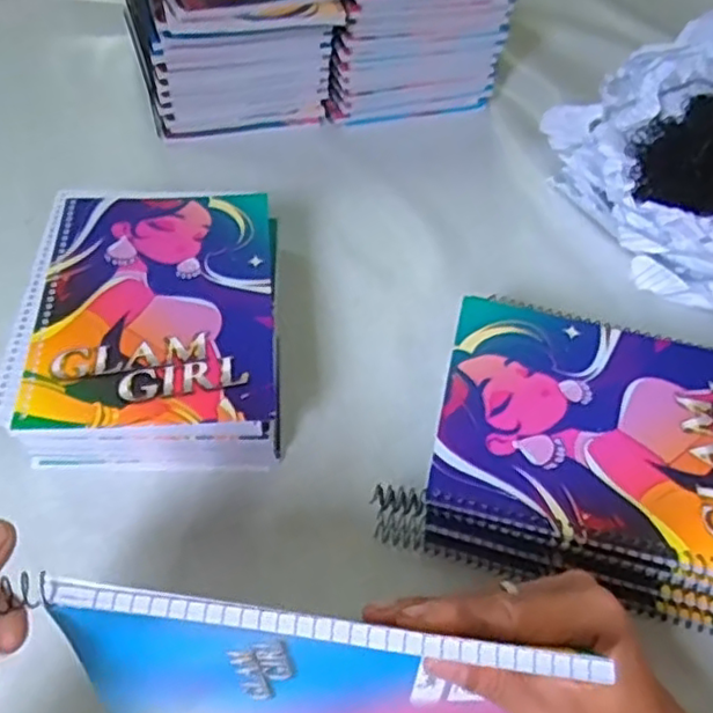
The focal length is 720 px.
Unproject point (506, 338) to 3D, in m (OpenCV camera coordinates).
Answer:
(0.092, -0.011, 0.448)

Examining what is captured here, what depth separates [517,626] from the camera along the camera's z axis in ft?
0.882

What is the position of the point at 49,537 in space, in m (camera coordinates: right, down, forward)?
(-0.176, 0.104, 0.411)

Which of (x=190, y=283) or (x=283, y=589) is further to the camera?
(x=190, y=283)

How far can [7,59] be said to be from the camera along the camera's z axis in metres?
0.701

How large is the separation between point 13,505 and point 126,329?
4.79 inches

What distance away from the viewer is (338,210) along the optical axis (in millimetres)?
590

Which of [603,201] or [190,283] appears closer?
[190,283]

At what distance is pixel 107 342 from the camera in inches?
17.01

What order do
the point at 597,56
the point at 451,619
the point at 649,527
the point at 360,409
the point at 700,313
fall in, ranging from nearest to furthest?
the point at 451,619
the point at 649,527
the point at 360,409
the point at 700,313
the point at 597,56

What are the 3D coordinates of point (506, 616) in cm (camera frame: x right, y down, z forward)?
(5.5, 9.5, 26.9)

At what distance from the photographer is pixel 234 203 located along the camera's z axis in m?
0.518

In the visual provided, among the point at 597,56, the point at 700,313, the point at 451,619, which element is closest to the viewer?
the point at 451,619

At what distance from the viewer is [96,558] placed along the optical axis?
15.89 inches

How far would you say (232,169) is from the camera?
2.027 feet

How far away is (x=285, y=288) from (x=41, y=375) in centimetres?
19.2

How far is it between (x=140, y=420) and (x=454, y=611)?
0.216 metres

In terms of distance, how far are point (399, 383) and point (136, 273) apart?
190mm

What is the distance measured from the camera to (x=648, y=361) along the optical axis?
0.439 metres

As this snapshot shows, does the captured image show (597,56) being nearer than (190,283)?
No

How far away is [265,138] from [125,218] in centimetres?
19.8

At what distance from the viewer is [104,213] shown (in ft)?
1.648

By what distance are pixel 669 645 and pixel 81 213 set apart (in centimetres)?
45.4
